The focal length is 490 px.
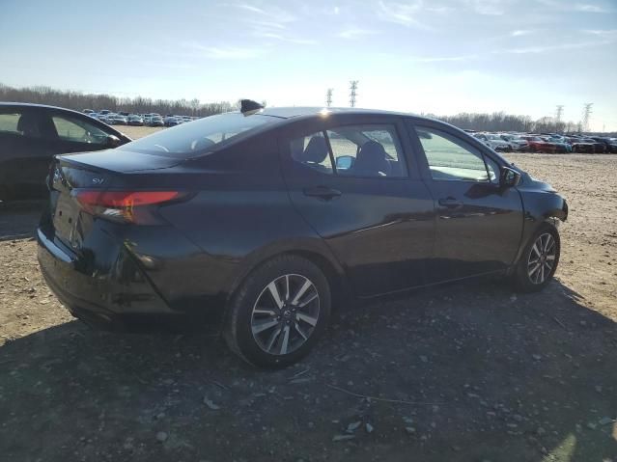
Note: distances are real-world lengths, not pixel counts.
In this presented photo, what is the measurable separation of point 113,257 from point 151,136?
1.44 metres

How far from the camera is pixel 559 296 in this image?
15.8 feet

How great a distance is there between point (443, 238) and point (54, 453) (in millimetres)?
2874

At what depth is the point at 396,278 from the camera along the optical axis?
362cm

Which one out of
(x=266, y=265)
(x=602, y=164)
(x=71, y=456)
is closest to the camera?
(x=71, y=456)

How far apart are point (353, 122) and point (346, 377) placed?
1773 millimetres

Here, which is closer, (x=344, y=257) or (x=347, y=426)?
(x=347, y=426)

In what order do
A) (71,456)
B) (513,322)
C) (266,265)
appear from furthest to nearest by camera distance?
(513,322) > (266,265) > (71,456)

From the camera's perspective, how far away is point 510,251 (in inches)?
176

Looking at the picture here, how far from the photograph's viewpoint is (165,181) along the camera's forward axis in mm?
2696

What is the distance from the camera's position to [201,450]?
2.46m

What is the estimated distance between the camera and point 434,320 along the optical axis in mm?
4093

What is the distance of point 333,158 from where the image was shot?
338 cm

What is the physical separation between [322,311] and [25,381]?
1.85 meters

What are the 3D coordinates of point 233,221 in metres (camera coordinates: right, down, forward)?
(-0.43, -0.06, 2.82)

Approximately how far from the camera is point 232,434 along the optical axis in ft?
8.52

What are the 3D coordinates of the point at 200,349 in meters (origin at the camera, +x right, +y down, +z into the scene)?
(-0.76, 0.83, 3.44)

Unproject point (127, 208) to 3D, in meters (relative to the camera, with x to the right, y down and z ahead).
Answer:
(-0.95, -0.12, 2.60)

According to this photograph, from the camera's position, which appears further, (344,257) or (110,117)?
(110,117)

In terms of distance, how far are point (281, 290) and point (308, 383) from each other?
2.00ft

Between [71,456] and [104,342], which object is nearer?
[71,456]

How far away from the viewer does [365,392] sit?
3.05 m

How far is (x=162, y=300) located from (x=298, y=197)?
1021 millimetres
